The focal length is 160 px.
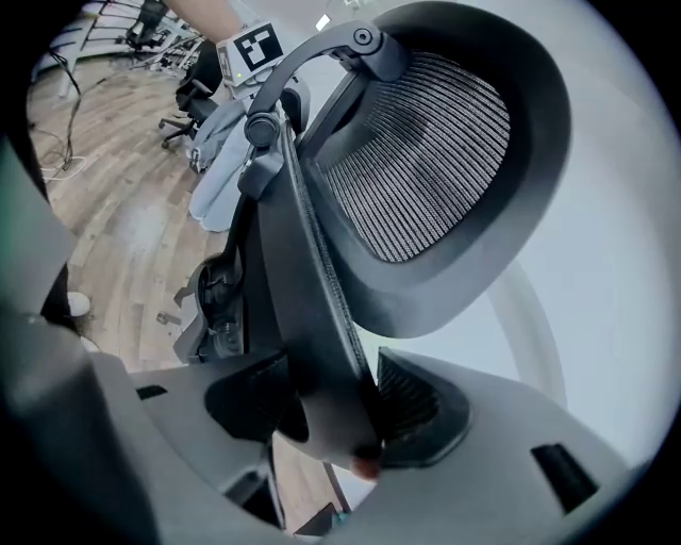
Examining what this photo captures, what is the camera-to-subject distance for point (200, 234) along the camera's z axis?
100.5 cm

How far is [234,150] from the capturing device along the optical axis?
0.786 meters

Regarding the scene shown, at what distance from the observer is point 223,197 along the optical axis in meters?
0.973

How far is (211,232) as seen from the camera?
109.6 cm
